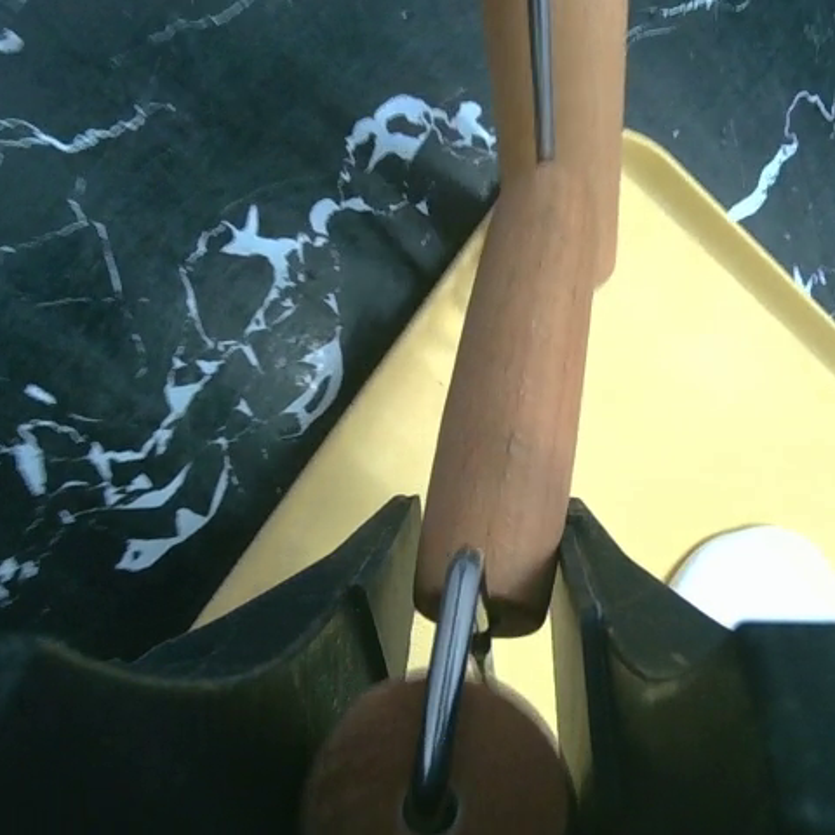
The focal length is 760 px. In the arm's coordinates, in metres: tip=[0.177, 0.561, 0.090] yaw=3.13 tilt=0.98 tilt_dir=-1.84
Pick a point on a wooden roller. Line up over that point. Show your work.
Wooden roller: pixel (519, 420)
Going straight down, the gripper lands at: (479, 514)
Gap right in the image ≈ -0.001 m
Gap up in the image ≈ 0.017 m
Image right, in the arm's axes = (cos(yaw), sin(yaw)) = (cos(3.13), sin(3.13)) = (-1.000, 0.012)
Image up, in the arm's axes = (-sin(yaw), cos(yaw)) = (-0.012, -1.000)
Move = gap right × image right + gap up × image up = -0.001 × (-1.000, 0.012) + 0.017 × (-0.012, -1.000) = (0.001, -0.017) m
Target = tip + move = (0.177, 0.561) + (0.001, -0.017) = (0.178, 0.544) m
Distance to move = √(0.001² + (-0.017)²) = 0.017 m
Lined up already (within 0.02 m)? 0.017 < 0.02, so yes
